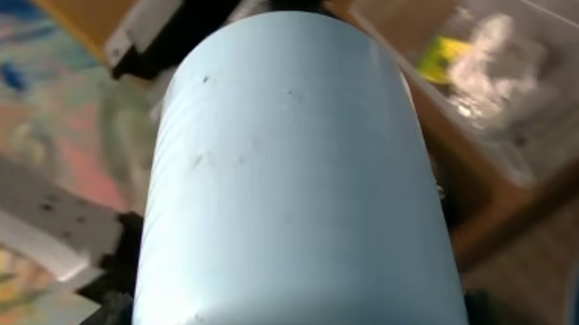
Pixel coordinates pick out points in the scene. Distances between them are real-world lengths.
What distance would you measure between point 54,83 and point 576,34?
2.867 feet

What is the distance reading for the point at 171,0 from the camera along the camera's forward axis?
172mm

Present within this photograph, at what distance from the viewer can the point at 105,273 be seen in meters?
0.429

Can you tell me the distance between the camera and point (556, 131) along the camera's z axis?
1.241 ft

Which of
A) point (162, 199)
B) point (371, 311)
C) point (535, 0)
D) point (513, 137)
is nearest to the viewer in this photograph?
point (371, 311)

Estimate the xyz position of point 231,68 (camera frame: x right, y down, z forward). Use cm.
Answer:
(-1.2, -2.0, 10.8)

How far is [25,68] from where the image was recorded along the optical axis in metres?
0.923

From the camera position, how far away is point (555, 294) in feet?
1.151

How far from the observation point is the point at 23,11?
87.0cm

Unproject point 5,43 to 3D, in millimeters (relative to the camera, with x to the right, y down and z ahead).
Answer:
(-514, -215, 892)

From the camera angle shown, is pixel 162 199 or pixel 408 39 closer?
pixel 162 199

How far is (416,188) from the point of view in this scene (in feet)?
0.321

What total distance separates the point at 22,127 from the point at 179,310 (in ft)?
3.419

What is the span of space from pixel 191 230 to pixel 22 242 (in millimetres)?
379

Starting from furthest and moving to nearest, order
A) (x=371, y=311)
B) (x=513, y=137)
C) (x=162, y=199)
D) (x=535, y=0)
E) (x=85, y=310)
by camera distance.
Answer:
(x=85, y=310) → (x=535, y=0) → (x=513, y=137) → (x=162, y=199) → (x=371, y=311)

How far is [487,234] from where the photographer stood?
41.5cm

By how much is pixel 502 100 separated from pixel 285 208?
0.398 metres

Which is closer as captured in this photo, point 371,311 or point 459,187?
point 371,311

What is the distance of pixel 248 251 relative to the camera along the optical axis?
3.11 inches

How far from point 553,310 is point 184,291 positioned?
0.343m

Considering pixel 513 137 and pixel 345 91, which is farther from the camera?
pixel 513 137

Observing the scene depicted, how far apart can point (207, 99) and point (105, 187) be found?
1052 mm

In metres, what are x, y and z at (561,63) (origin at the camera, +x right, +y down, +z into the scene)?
(0.258, -0.094, 0.471)
